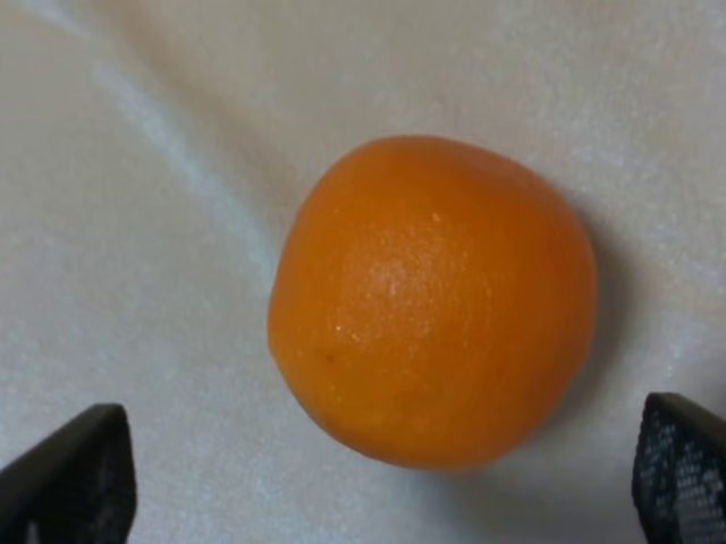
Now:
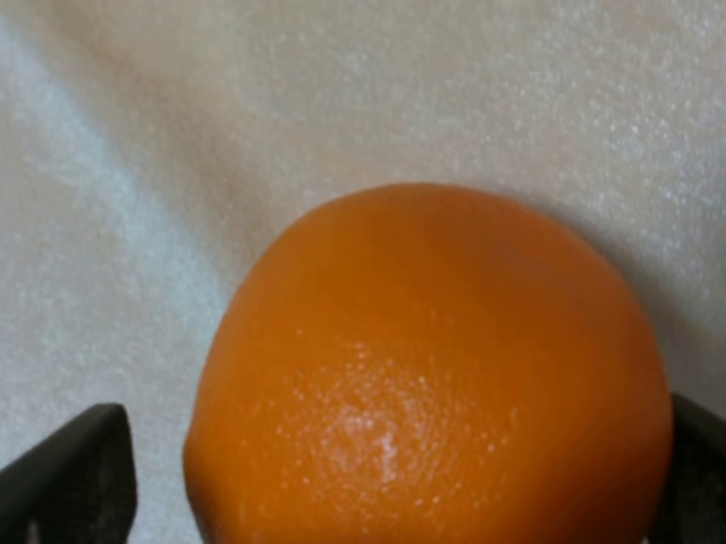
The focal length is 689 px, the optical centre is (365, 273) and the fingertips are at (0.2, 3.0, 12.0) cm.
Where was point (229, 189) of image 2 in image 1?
[265, 169]
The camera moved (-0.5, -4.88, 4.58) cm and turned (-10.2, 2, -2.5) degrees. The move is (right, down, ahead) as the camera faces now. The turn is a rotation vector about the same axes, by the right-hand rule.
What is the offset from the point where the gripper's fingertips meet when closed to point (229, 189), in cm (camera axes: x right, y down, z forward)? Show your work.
Match in image 1: (265, 169)
Lens distortion: small
Corrected for the turn = (265, 169) rotated by (10.2, -2, 2.5) degrees = (243, 33)
Disparity in y = 33 - 189 = -156 px
Pixels from centre = 33 - 273 = -240 px
Depth = (focal length * move down - pixels from centre * move ahead) / disparity = (689 * (-4.88) - (-240) * 4.58) / (-156) = (-3362.32 - (-1099.2)) / (-156) = -2263.12 / (-156) = 14.5 cm
Right of the camera = (x - centre x) * depth / focal length = (229 - 365) * 14.5 / 689 = -2.9 cm
Down from the camera = (y - centre y) * depth / focal length = (189 - 273) * 14.5 / 689 = -1.8 cm
Offset = (right, down, depth) - fingertips = (-2.9, -1.8, 14.5) - (0.2, 3.0, 12.0) = (-3.1, -4.8, 2.5) cm
Is that point where the fingertips would close? no
